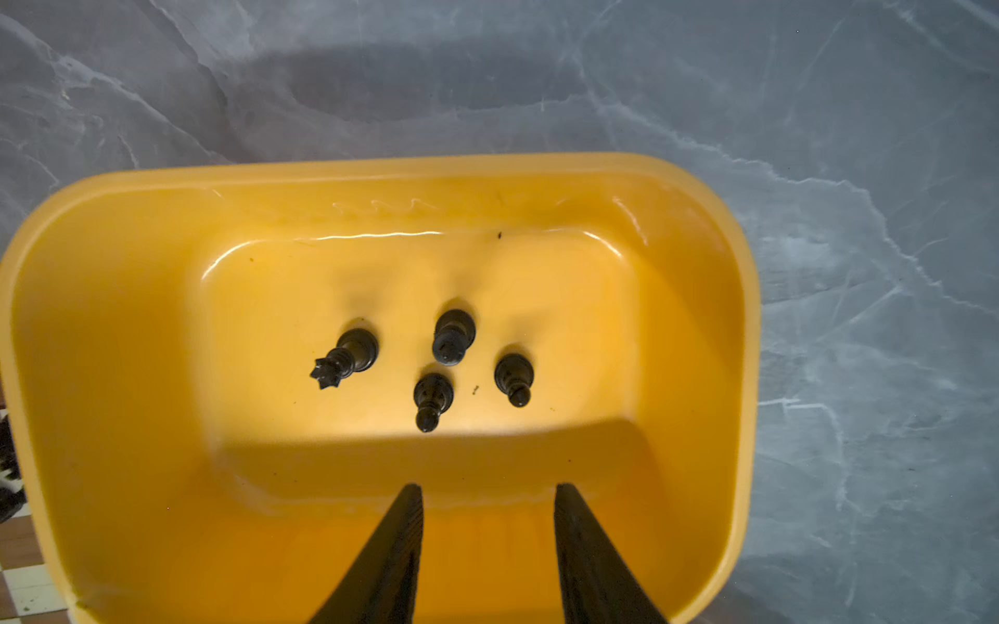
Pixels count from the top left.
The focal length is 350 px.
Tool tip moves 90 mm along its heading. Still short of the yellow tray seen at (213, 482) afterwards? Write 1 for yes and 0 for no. 0
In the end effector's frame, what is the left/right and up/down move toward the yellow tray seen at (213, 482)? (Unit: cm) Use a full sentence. It's 13.6 cm left and 6.7 cm down in the gripper's frame.
